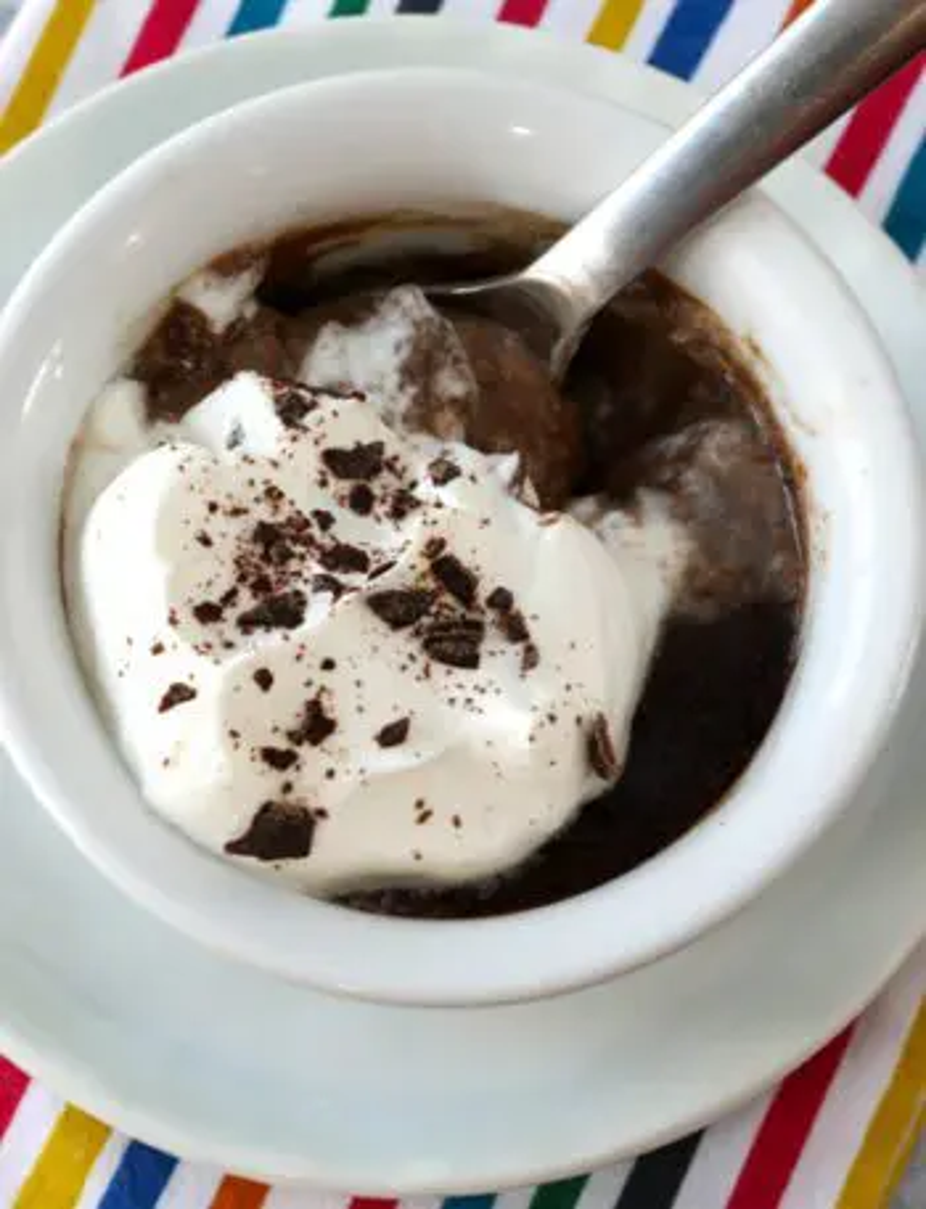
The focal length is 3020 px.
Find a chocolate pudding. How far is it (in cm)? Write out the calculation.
Pixel: (564, 451)
Endpoints: (358, 223), (750, 757)
Size in pixels = sqrt((750 - 358)^2 + (757 - 223)^2) = 662 px
Physical size: about 7.6 cm
Depth = focal length * physical size / size in pixels = 3020 * 7.6 / 662 = 34.7 cm
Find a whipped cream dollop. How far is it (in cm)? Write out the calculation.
Pixel: (350, 633)
Endpoints: (70, 517), (625, 744)
Size in pixels = sqrt((625 - 70)^2 + (744 - 517)^2) = 600 px
Physical size: about 6.4 cm
Depth = focal length * physical size / size in pixels = 3020 * 6.4 / 600 = 32.2 cm
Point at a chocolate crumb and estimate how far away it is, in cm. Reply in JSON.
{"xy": [276, 834], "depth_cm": 31.5}
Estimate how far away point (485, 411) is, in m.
0.343
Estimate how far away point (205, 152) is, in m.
0.335
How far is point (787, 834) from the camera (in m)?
0.319
